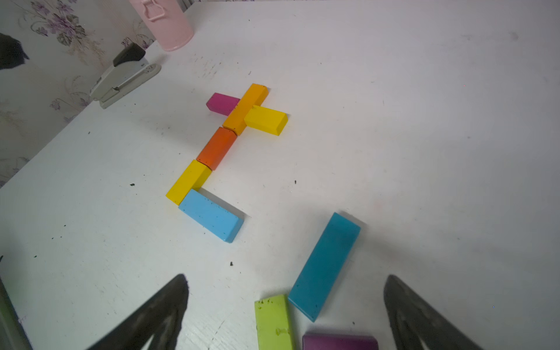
Laterally, the lime block near column 273, row 321 lies away from the gripper tips by 0.8 cm to the left.
Laterally, the teal block near column 325, row 263 lies away from the gripper tips by 4.1 cm to the right.
The up/down move of the end effector in its own frame that lines it up with the lime block near column 273, row 321 is 9.8 cm down.
